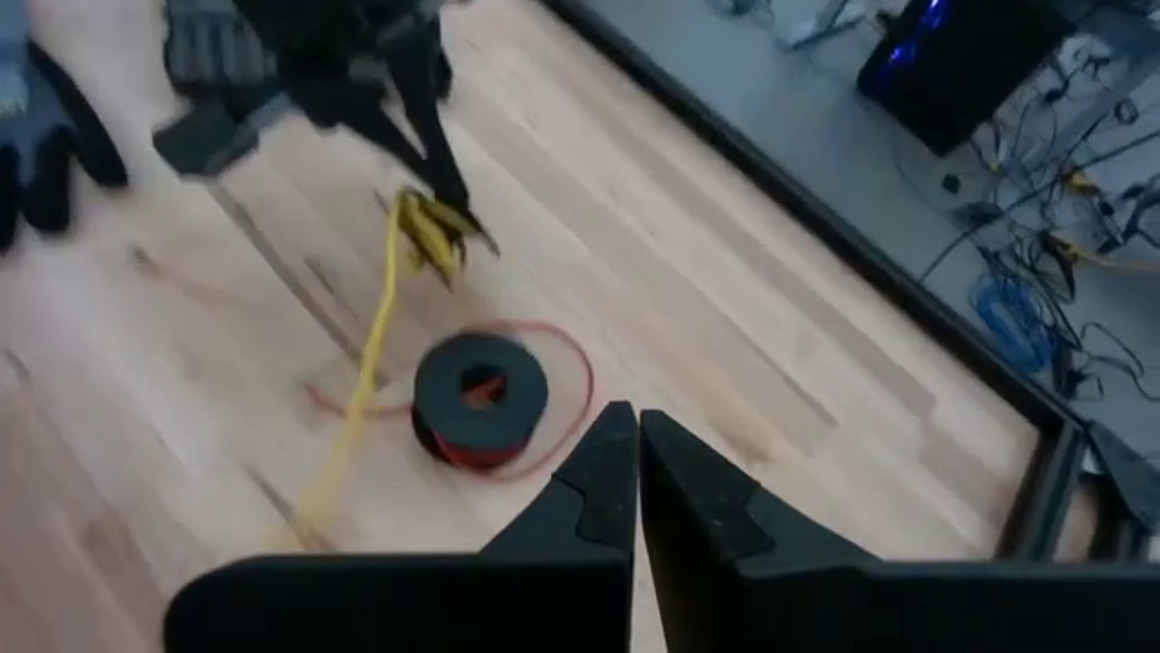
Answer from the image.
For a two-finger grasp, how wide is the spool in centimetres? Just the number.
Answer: 6.4
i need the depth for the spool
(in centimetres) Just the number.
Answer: 30.7
